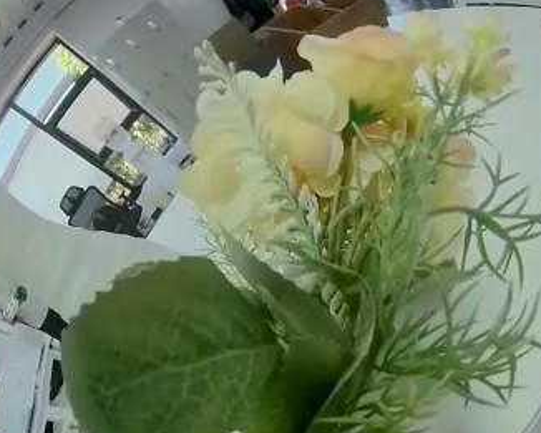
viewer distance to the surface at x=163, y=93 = 2.86 m.
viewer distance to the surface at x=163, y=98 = 2.88 m.
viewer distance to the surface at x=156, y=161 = 3.04 m.
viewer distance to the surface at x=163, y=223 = 0.49 m.
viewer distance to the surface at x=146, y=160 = 2.98 m.
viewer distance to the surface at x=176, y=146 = 3.39 m.
